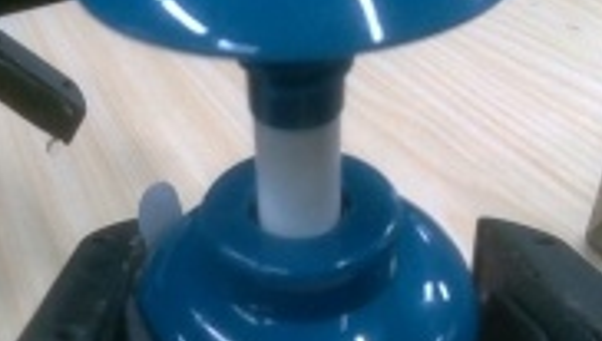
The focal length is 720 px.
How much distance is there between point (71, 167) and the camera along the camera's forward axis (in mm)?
311

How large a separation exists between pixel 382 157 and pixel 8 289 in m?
0.161

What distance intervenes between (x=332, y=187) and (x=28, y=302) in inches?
8.58

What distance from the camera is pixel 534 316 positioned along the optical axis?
7.7cm

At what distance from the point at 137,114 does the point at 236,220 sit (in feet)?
0.954

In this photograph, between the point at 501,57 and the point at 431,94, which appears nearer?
the point at 431,94

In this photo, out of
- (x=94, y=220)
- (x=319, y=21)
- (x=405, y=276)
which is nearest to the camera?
(x=319, y=21)

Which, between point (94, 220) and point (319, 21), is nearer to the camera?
point (319, 21)

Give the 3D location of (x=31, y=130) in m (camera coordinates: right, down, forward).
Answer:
(-0.128, -0.019, 0.335)

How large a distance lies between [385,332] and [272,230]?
0.014 meters

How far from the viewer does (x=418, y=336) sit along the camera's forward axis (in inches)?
2.54

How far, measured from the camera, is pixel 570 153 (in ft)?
1.023

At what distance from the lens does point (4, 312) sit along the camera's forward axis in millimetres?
245

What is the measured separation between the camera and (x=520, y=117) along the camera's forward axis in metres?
0.334

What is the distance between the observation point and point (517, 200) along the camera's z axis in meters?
0.288

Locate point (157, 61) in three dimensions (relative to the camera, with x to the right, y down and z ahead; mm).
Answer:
(-77, -58, 384)

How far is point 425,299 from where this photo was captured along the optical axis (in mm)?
67

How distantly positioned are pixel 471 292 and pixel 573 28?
0.362 m

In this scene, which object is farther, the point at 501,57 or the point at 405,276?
the point at 501,57

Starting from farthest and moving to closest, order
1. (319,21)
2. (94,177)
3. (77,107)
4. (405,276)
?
(94,177) → (77,107) → (405,276) → (319,21)

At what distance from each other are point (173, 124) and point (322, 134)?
11.29 inches

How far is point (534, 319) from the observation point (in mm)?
77

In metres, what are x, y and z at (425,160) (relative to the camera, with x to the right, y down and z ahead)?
(0.052, -0.003, 0.310)
